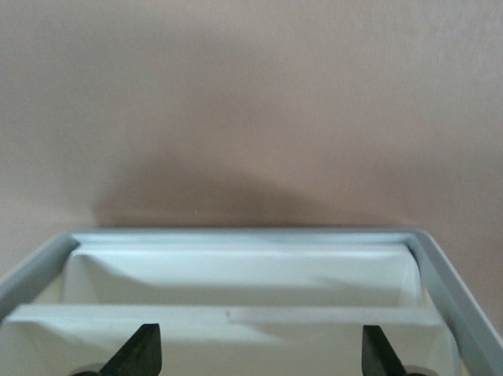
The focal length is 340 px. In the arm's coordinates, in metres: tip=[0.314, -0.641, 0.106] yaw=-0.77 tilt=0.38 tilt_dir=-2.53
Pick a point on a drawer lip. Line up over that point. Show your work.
Drawer lip: at (491, 363)
Where the gripper would land: (278, 237)
Offset right in the image ≈ 0.103 m
Offset up in the image ≈ 0.002 m
Image right, in the arm's axes = (cos(yaw), sin(yaw)) = (cos(-0.77), sin(-0.77)) = (0.718, -0.696)
Image up, in the arm's axes = (-sin(yaw), cos(yaw)) = (0.696, 0.718)
Move = offset right * image right + offset up * image up = 0.103 * (0.718, -0.696) + 0.002 * (0.696, 0.718) = (0.075, -0.070) m
Target = tip + move = (0.314, -0.641) + (0.075, -0.070) = (0.389, -0.711) m
Length of the move = sqrt(0.075^2 + (-0.070)^2) = 0.103 m
Lined up before the move (within 0.02 m)? 0.103 >= 0.02, so no
